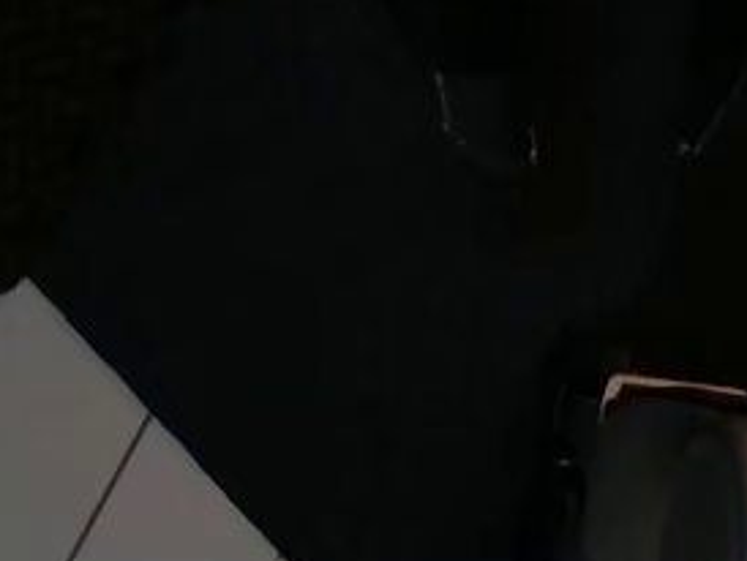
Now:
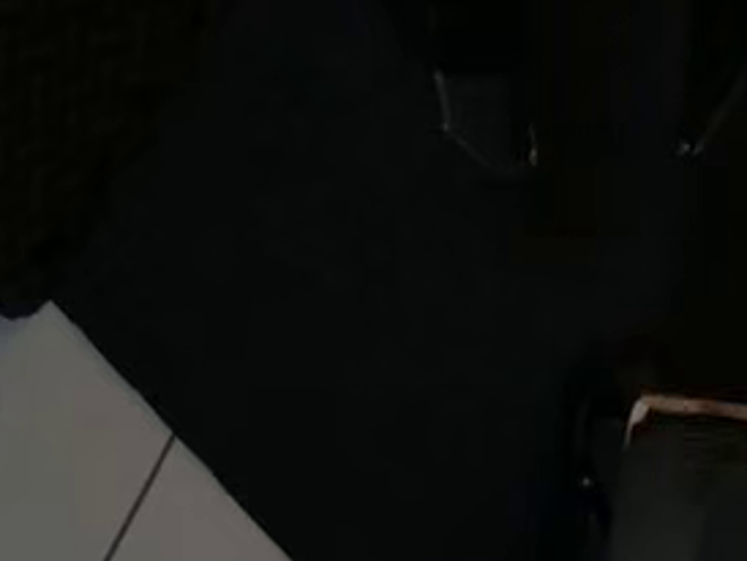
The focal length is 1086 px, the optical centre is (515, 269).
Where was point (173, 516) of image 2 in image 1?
[149, 494]
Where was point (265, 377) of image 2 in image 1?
[243, 357]
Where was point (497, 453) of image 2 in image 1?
[475, 434]
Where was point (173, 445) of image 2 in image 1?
[150, 424]
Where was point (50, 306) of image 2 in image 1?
[26, 283]
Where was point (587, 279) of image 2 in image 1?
[567, 261]
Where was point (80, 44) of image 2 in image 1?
[57, 21]
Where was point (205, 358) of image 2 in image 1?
[183, 337]
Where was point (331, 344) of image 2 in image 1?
[309, 324]
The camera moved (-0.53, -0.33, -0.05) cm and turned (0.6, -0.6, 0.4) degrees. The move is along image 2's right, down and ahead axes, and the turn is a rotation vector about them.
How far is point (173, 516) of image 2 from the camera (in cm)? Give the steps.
Same point in image 1: (149, 494)
Lens distortion: small
Without the rotation = (149, 494) rotated by (-0.6, 0.6, -0.4) degrees = (162, 508)
Parallax in x = 162 - 173 = -11 px
Pixels from centre = 162 - 515 = -353 px
Depth = (focal length · move right - pixels from centre · move ahead) / parallax = (1086 · (-0.53) - (-353) · (-0.05)) / (-11) = (-575.58 - 17.65) / (-11) = -593.23 / (-11) = 53.9 cm
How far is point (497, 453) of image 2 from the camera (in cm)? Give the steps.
Same point in image 1: (475, 434)
Lens distortion: small
Without the rotation = (475, 434) rotated by (-0.6, 0.6, -0.4) degrees = (488, 446)
Parallax in x = 488 - 497 = -9 px, too small to triangulate
Estimated depth ≈ 58.0 cm
